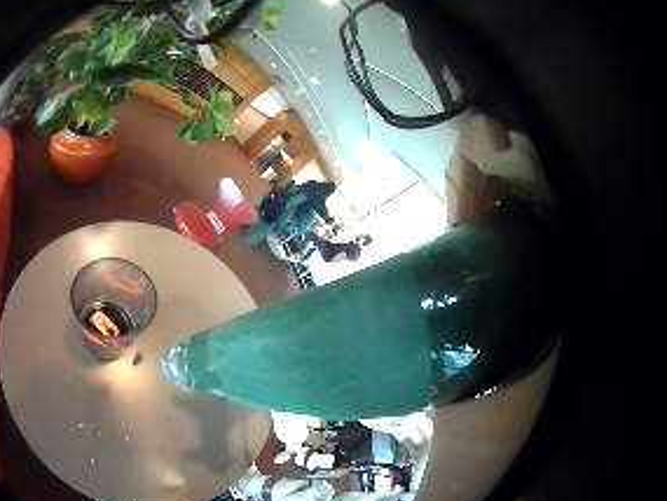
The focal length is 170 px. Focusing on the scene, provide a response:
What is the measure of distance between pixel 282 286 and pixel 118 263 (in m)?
2.689

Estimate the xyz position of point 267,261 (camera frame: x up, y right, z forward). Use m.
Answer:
(-0.155, -1.044, 2.739)

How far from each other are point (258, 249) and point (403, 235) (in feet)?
9.987

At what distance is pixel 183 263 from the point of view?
0.450 metres

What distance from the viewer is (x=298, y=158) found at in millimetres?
6172

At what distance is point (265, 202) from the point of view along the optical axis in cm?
250.0

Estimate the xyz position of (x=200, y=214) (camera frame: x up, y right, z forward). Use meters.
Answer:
(0.365, -1.074, 1.192)

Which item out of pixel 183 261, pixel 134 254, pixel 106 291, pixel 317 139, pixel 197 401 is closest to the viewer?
pixel 106 291

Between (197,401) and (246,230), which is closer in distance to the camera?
(197,401)

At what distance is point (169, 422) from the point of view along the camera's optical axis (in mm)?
145

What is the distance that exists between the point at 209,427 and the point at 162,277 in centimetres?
47.6

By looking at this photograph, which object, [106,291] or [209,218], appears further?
[209,218]

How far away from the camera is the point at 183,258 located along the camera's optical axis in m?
0.462

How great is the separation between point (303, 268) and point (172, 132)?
4186 millimetres

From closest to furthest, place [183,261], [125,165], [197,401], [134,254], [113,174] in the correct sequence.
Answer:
[197,401], [134,254], [183,261], [113,174], [125,165]

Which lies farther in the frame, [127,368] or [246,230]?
[246,230]

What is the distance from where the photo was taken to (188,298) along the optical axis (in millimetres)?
399

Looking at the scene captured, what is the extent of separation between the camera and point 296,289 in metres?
3.144

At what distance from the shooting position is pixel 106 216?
0.601 meters

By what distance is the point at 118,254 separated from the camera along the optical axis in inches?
9.20

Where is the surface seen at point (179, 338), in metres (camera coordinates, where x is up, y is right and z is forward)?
(-0.234, -0.396, 0.300)

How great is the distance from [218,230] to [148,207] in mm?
859

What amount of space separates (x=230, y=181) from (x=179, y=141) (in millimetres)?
2916
